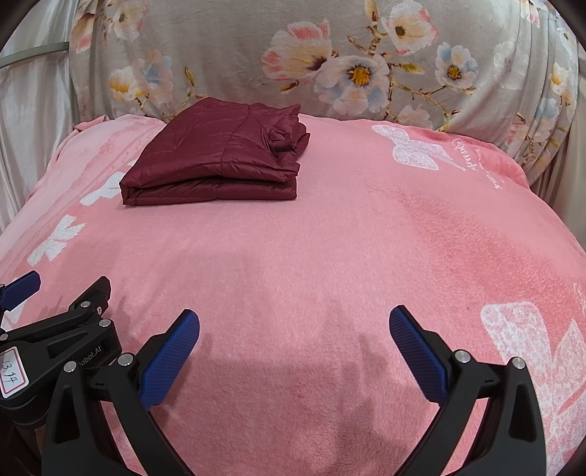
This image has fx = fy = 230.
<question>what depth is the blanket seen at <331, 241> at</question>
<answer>22 centimetres.</answer>
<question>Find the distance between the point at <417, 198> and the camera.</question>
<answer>30 centimetres.</answer>
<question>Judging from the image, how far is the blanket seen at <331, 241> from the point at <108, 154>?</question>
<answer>55 centimetres.</answer>
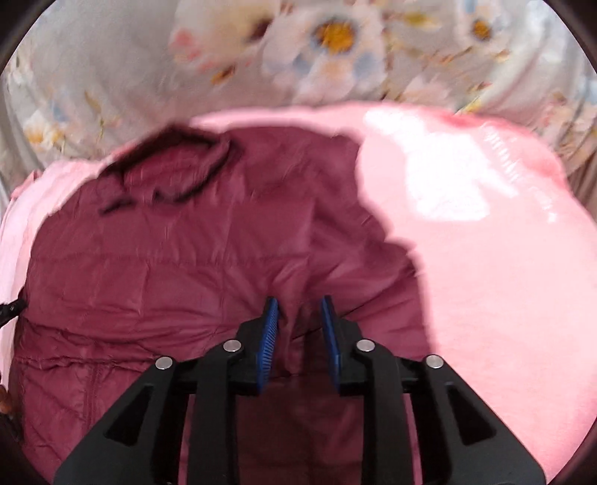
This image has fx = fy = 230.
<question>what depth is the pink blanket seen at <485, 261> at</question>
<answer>16 centimetres.</answer>
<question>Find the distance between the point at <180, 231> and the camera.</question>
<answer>18 centimetres.</answer>
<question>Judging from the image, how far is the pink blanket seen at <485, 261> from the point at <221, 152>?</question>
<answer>29 centimetres.</answer>
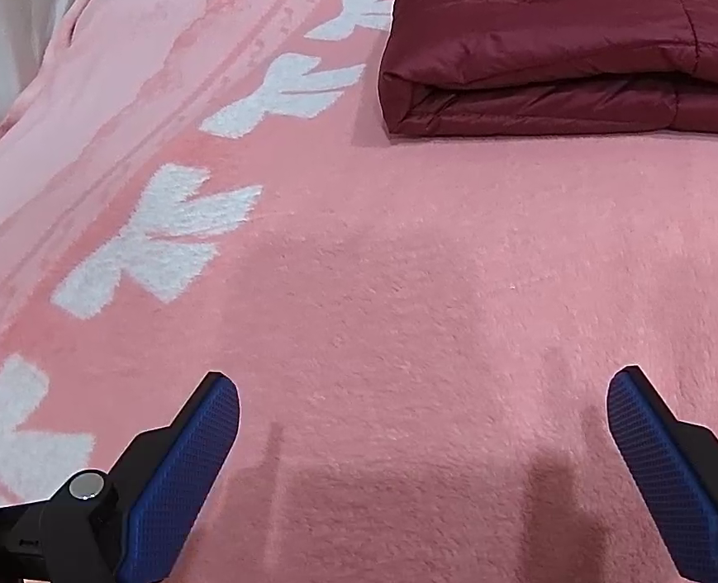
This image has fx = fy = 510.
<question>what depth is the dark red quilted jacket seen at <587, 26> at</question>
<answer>20 centimetres.</answer>
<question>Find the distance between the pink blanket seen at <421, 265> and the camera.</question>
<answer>19 centimetres.</answer>
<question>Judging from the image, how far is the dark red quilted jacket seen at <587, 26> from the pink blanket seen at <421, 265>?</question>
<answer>14 centimetres.</answer>
